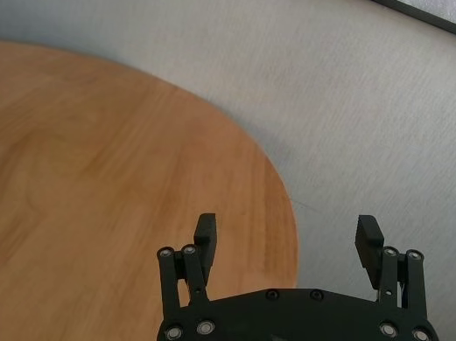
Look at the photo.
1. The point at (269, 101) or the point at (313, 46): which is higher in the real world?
The point at (313, 46)
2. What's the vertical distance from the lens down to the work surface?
~0.253 m
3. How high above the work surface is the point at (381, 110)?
~0.099 m
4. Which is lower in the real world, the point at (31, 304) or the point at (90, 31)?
The point at (31, 304)
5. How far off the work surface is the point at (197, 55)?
~0.064 m
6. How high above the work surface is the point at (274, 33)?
~0.144 m
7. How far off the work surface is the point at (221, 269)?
~0.000 m
